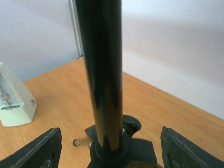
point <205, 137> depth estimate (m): 0.422
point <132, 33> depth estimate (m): 0.585
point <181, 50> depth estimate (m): 0.471
